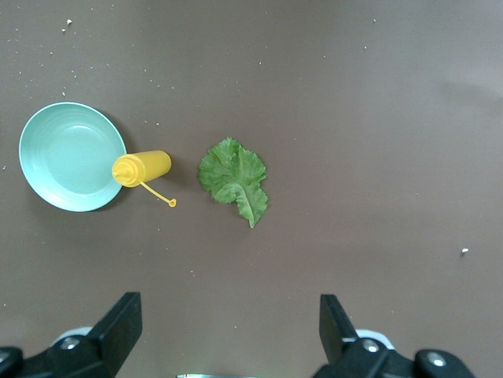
Give me the width of the green lettuce leaf, please. (Unit: centimetres) Round it.
~14 centimetres
